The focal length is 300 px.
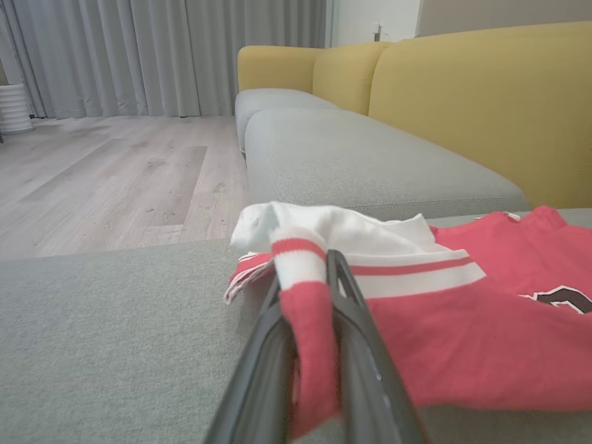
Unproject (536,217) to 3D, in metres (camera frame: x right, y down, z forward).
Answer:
(0.308, -0.006, 0.362)

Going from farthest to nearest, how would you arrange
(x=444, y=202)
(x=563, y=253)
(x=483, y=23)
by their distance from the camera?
(x=483, y=23) > (x=444, y=202) > (x=563, y=253)

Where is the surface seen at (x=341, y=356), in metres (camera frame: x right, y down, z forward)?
(0.011, 0.032, 0.069)

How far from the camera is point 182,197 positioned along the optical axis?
1.371 m

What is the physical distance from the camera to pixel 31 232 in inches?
42.24

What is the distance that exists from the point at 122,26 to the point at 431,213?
137.24 inches

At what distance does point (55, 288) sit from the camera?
0.863ft

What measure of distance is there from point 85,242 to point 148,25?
276.3 cm

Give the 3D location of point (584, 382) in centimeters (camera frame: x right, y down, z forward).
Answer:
(14.3, 7.9, 13.1)

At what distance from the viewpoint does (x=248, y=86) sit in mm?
2550

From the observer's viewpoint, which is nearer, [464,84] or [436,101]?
[464,84]

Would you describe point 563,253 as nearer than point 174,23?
Yes

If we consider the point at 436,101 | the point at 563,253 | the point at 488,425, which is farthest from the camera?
the point at 436,101

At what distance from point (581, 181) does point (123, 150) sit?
2284 millimetres

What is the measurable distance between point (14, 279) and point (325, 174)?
0.468 m

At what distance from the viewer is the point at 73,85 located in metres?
2.983

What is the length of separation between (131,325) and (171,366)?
54 millimetres

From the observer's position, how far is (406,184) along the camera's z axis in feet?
1.869

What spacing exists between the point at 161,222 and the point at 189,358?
3.489 ft

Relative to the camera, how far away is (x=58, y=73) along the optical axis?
9.539ft

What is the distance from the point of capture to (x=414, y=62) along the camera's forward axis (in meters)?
1.100

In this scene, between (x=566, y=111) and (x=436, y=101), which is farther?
(x=436, y=101)

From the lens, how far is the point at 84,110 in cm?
309.8
